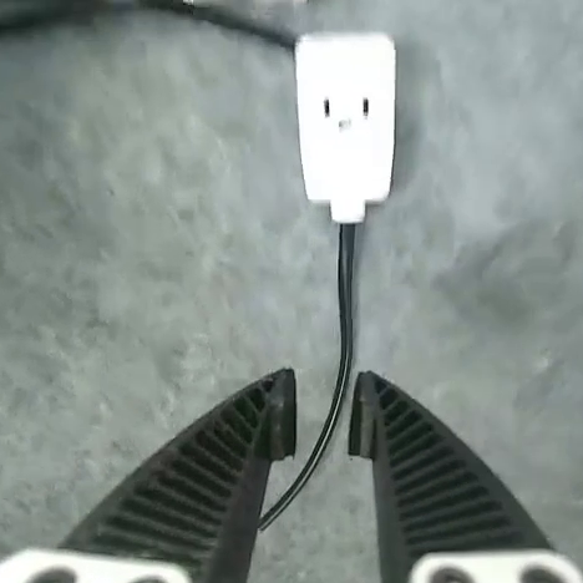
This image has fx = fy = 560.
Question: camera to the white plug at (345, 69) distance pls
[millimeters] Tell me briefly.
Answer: Roughly 175 mm.

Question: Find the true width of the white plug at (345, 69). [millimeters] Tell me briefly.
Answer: Close to 31 mm.

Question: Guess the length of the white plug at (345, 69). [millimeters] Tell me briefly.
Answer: 60 mm end to end.

